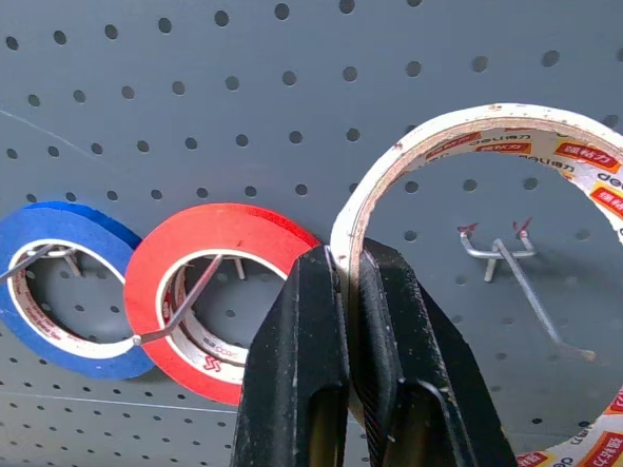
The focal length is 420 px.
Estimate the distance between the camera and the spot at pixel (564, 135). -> about 9.0 centimetres
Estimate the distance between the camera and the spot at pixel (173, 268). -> about 19.7 centimetres
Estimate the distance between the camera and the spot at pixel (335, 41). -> about 16.3 centimetres
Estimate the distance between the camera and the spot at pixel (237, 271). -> about 21.1 centimetres
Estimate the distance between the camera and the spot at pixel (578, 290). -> about 20.0 centimetres
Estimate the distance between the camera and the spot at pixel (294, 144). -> about 18.6 centimetres
